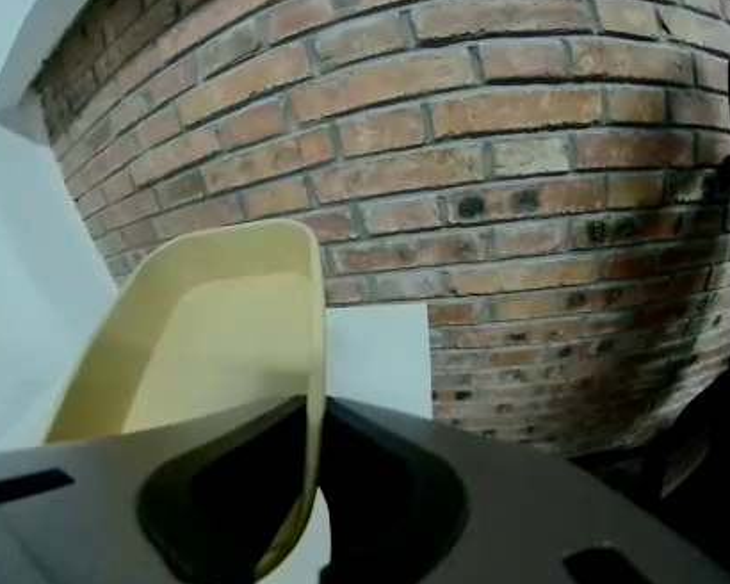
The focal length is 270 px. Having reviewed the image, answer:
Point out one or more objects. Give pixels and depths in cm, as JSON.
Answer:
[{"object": "container", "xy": [205, 337], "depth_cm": 14.9}]

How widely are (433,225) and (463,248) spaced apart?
5.8cm

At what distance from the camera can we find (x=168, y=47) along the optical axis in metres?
0.25

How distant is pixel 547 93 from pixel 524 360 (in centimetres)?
44.1

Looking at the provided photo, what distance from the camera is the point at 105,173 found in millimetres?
379

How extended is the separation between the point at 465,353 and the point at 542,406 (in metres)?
0.28

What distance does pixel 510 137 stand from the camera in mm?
295

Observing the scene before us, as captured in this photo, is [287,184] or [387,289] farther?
[387,289]

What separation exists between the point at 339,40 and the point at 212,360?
37.1cm

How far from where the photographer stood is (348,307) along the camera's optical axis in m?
0.47

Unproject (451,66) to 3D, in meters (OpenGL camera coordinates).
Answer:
(0.112, 0.261, -0.257)

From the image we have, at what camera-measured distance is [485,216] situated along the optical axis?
0.36m

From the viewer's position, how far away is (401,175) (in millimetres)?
341

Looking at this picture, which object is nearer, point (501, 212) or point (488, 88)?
point (488, 88)

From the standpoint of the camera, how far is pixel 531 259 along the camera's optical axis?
0.38 metres

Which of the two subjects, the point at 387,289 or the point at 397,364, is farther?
the point at 387,289

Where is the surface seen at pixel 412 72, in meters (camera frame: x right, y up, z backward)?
(0.066, 0.260, -0.266)

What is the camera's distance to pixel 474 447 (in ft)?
0.22
